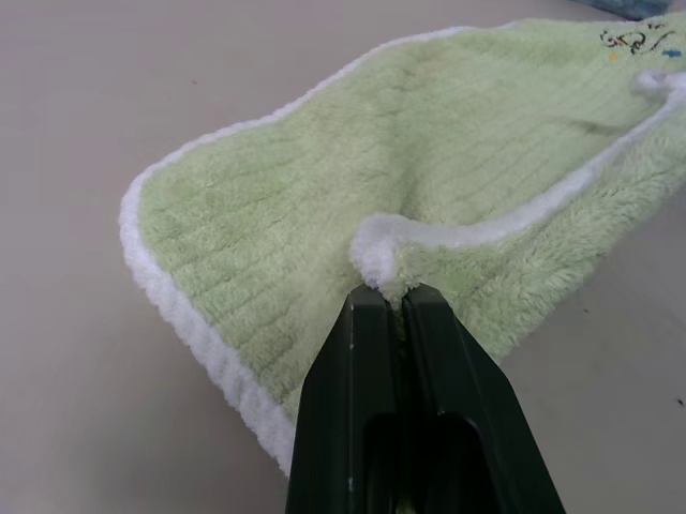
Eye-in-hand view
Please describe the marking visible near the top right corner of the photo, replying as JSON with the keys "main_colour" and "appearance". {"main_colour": "dark", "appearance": "curly squiggles with small orange and blue spots nearby"}
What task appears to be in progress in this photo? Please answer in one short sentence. The gripper appears to be folding or moving a towel on a flat surface.
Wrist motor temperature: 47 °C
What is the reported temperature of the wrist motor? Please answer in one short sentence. The wrist motor temperature is 47 °C.
Need depth of point <128, 387> from the camera. ~10 centimetres
Give the depth of point <178, 239> relative to the camera. ~11 centimetres
How far away does the white edging at <378, 240> sit from the point where this was shot? ~9 centimetres
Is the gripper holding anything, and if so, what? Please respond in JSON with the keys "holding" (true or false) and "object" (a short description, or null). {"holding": true, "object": "a light green cloth with a white border"}
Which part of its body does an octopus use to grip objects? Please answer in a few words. The suckers on its arms.
